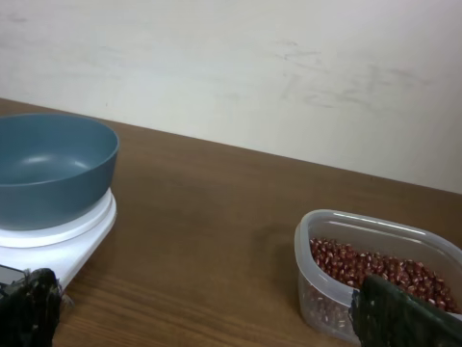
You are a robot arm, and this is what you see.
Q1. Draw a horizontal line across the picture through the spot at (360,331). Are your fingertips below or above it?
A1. above

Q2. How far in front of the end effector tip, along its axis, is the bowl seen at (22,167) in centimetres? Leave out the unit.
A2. 27.1

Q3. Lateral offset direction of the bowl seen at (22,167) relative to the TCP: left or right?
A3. left

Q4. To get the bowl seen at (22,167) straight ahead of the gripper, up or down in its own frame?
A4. down

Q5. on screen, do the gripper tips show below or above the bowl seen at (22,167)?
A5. below

